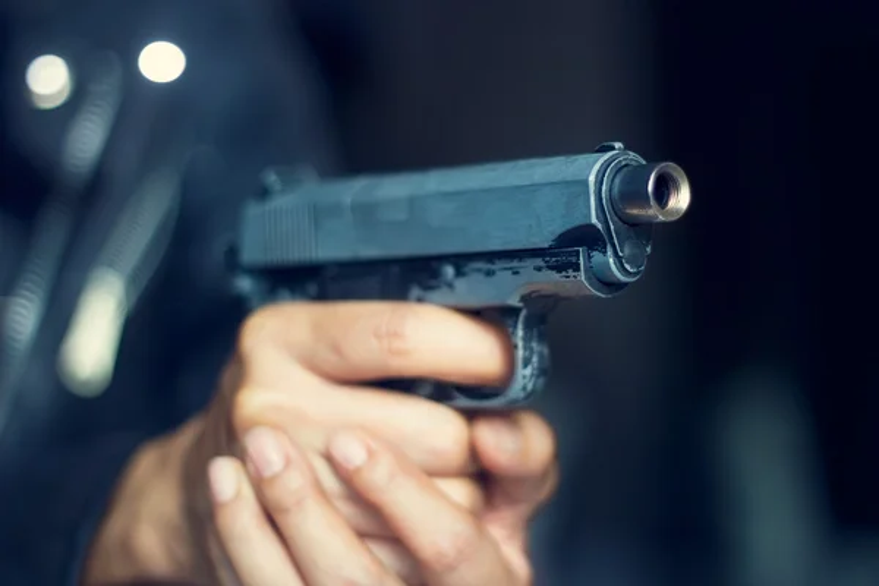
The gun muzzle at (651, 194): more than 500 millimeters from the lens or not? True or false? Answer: False
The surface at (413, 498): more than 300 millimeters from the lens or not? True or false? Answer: True
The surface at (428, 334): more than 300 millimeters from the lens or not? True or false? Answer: True
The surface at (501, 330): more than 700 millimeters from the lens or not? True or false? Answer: False
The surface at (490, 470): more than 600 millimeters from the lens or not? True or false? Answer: False
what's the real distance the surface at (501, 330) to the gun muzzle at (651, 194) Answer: About 78 millimeters
